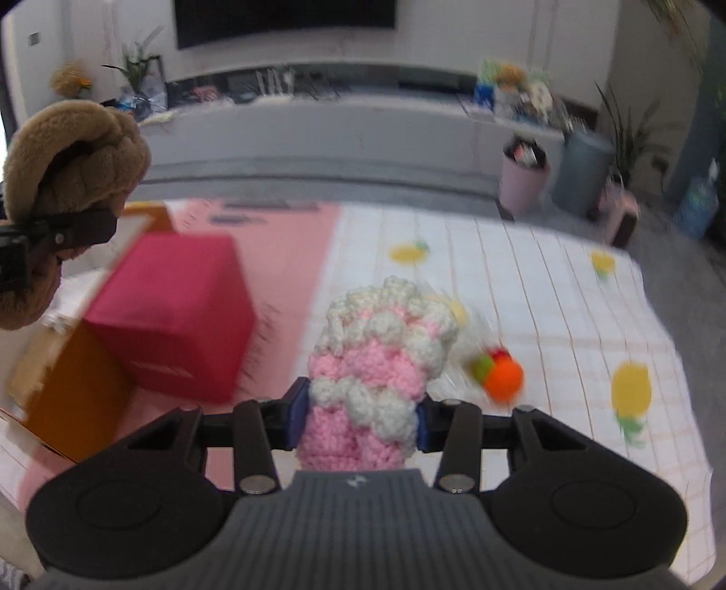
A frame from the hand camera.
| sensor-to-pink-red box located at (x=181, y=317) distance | 0.220 m |
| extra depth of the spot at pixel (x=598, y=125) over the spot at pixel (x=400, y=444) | 1.243 m |
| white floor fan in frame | No |
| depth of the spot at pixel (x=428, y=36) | 1.247 m |
